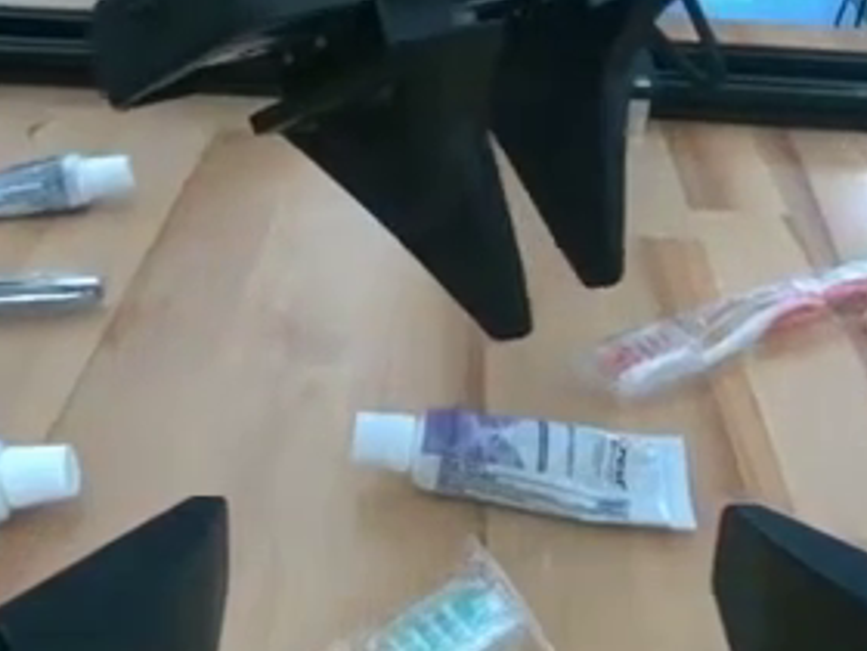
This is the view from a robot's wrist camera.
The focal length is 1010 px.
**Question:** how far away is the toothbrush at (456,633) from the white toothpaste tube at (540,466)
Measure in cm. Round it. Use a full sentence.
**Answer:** Measured point to point, the white toothpaste tube at (540,466) and the toothbrush at (456,633) are 7 cm apart.

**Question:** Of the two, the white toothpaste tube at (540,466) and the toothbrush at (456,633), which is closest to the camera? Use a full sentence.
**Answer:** The white toothpaste tube at (540,466) and the toothbrush at (456,633) differ in depth, and the closer of them is the toothbrush.

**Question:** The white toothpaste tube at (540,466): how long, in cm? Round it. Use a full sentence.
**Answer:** The estimated length of the white toothpaste tube at (540,466) is 10 cm.

